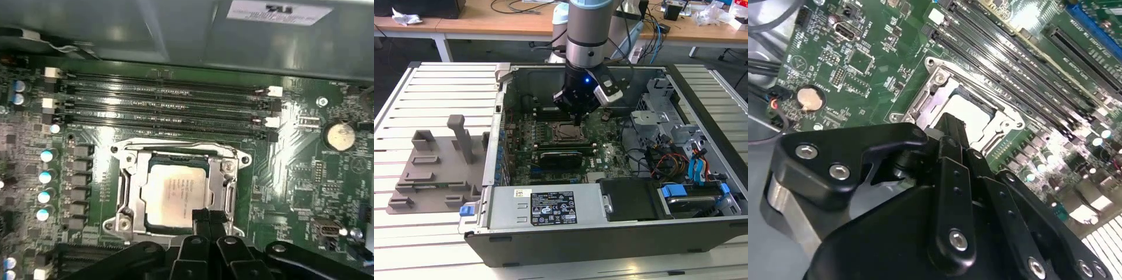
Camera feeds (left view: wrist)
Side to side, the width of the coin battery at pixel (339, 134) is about 0.9 inches.
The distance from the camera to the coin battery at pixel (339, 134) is 7.8 inches.
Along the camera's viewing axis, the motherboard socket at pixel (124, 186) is 7.7 inches out.
